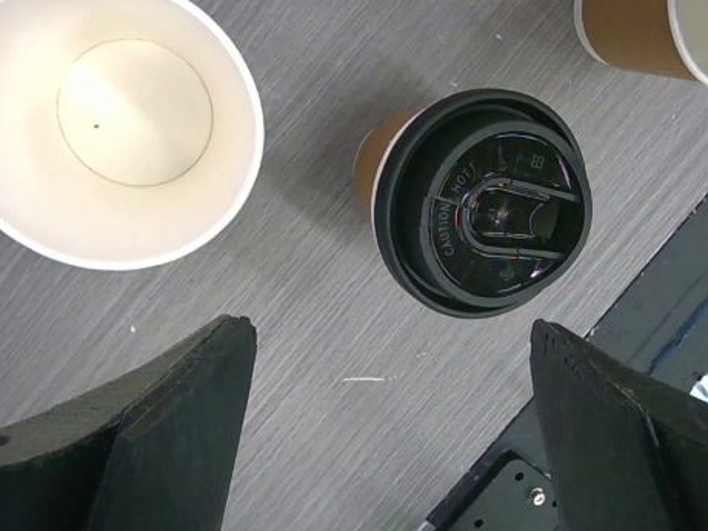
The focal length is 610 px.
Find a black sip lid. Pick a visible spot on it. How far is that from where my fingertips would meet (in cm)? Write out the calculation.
Where the fingertips would meet: pixel (389, 329), depth ≈ 14.9 cm
Black sip lid: pixel (482, 205), depth ≈ 22.0 cm
Ahead = object depth − fingertip depth = 22.0 − 14.9 = 7.1 cm
Right of the fingertips ≈ 3.2 cm
Down from the fingertips ≈ -3.6 cm
Straight-line distance = √(ahead² + right² + down²) = √(7.1² + 3.2² + (-3.6)²) = 8.6 cm
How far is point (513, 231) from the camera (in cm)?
22.8
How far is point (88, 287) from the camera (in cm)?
28.7
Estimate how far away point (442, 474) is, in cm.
38.0
